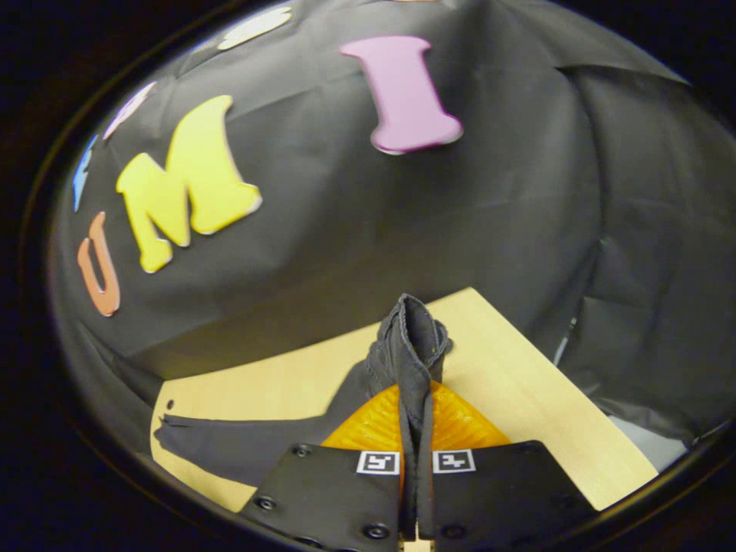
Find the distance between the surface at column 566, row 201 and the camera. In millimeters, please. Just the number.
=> 399
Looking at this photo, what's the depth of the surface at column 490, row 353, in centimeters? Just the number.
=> 34.7
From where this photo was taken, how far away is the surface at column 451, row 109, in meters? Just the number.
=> 0.324
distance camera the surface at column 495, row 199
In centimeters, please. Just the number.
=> 41.8
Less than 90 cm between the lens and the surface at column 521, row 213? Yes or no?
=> yes
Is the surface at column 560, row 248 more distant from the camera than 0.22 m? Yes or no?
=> yes
